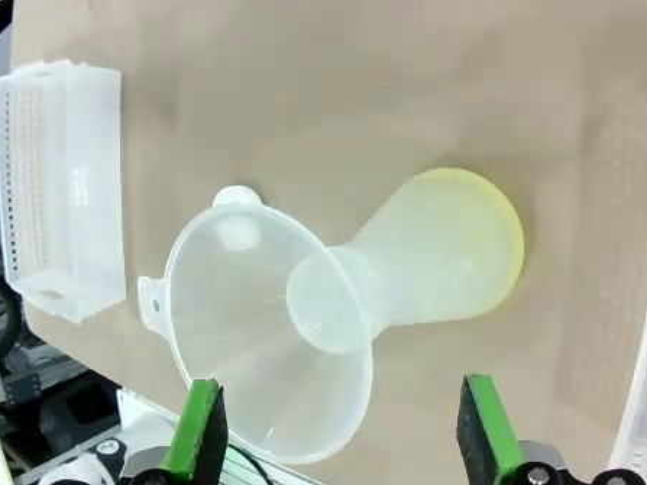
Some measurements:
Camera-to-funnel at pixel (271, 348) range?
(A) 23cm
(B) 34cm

(A) 23cm

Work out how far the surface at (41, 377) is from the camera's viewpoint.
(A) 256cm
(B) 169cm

(B) 169cm

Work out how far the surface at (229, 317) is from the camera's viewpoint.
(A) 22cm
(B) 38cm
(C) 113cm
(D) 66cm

(A) 22cm

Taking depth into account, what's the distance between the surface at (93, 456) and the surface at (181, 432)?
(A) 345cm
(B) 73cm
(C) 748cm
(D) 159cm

(B) 73cm

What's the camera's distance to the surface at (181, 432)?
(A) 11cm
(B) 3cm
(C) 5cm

(A) 11cm

